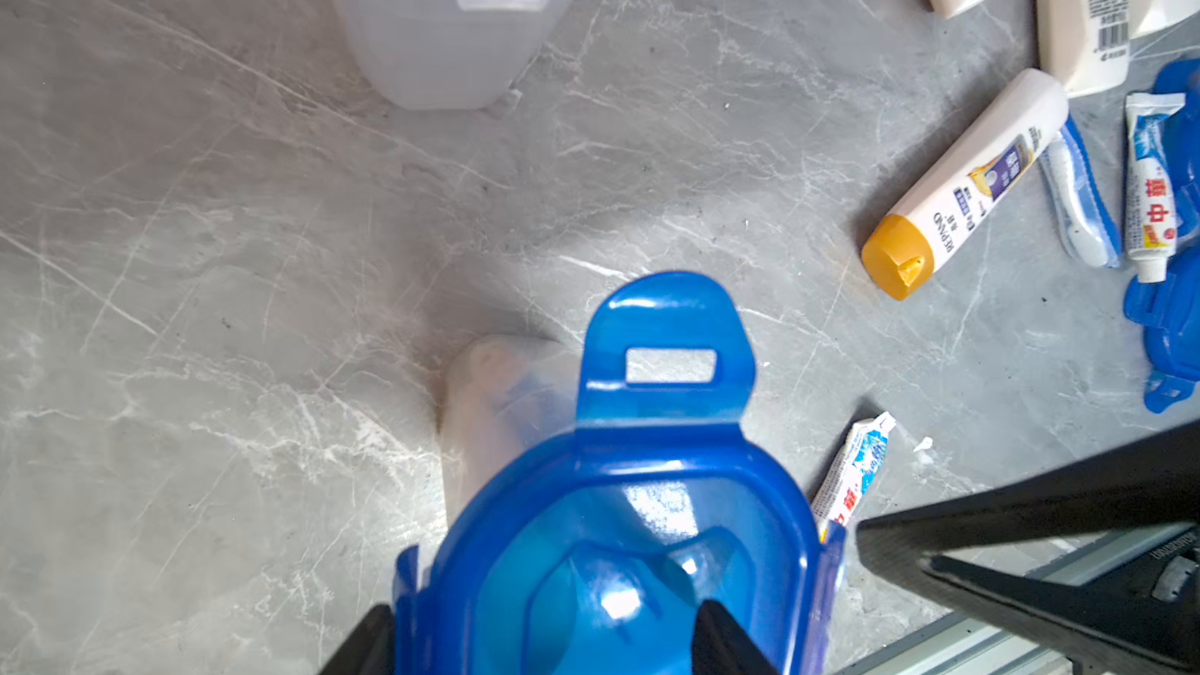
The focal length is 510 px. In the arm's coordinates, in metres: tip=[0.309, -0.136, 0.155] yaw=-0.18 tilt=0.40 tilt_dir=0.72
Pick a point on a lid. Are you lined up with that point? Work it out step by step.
Lid: pixel (623, 493)
Where the gripper would land: (549, 630)
Gap right in the image ≈ 0.013 m
Gap up in the image ≈ 0.026 m
Image right, in the arm's axes = (cos(yaw), sin(yaw)) = (cos(-0.18), sin(-0.18)) = (0.984, -0.179)
Image up, in the arm's axes = (-sin(yaw), cos(yaw)) = (0.179, 0.984)
Move = gap right × image right + gap up × image up = 0.013 × (0.984, -0.179) + 0.026 × (0.179, 0.984) = (0.017, 0.023) m
New position = tip + move = (0.309, -0.136) + (0.017, 0.023) = (0.326, -0.113) m
Distance to move = √(0.017² + 0.023²) = 0.029 m
Lined up (within 0.02 m)? 0.029 ≥ 0.02, so no
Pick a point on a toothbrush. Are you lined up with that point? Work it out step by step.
Toothbrush: pixel (1079, 209)
Where the gripper would land: (549, 630)
Gap right in the image ≈ 0.348 m
Gap up in the image ≈ 0.088 m
Image right, in the arm's axes = (cos(yaw), sin(yaw)) = (cos(-0.18), sin(-0.18)) = (0.984, -0.179)
Image up, in the arm's axes = (-sin(yaw), cos(yaw)) = (0.179, 0.984)
Move = gap right × image right + gap up × image up = 0.348 × (0.984, -0.179) + 0.088 × (0.179, 0.984) = (0.358, 0.024) m
New position = tip + move = (0.309, -0.136) + (0.358, 0.024) = (0.667, -0.112) m
Distance to move = √(0.358² + 0.024²) = 0.359 m
Lined up (within 0.02 m)? 0.359 ≥ 0.02, so no
